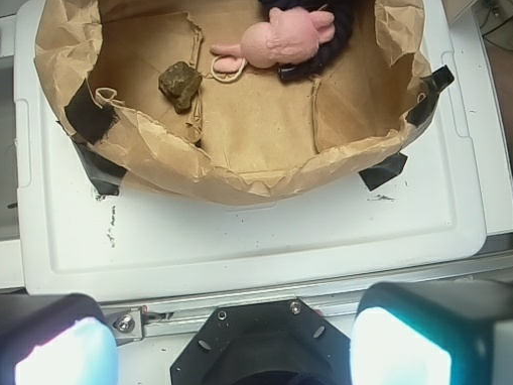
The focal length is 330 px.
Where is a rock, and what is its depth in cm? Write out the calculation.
Position in the image: (180, 81)
Edge pixels: (169, 67), (192, 98)
Apparent size = sqrt((192 - 169)^2 + (98 - 67)^2) = 39 px
Physical size ≈ 3.2 cm
Distance = focal length * physical size / apparent size = 330 * 3.2 / 39 = 27.1 cm
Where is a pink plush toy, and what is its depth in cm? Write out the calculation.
Position in the image: (288, 40)
Edge pixels: (216, 54), (332, 23)
Apparent size = sqrt((332 - 216)^2 + (54 - 23)^2) = 120 px
Physical size ≈ 10.1 cm
Distance = focal length * physical size / apparent size = 330 * 10.1 / 120 = 27.8 cm
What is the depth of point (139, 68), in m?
0.30
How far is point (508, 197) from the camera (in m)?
0.28
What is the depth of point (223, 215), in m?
0.29
